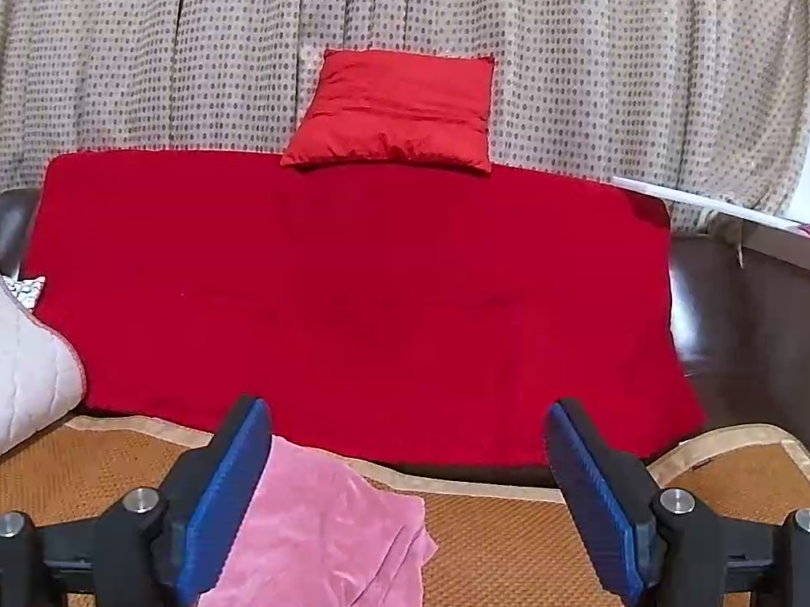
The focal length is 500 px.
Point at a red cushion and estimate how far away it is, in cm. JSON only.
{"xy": [392, 107], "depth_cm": 103.2}
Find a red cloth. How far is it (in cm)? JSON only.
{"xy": [405, 313], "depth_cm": 86.7}
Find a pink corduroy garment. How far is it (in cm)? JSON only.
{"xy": [316, 592], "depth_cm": 41.5}
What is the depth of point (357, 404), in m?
0.807
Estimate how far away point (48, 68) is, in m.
1.095
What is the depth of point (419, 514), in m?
0.560
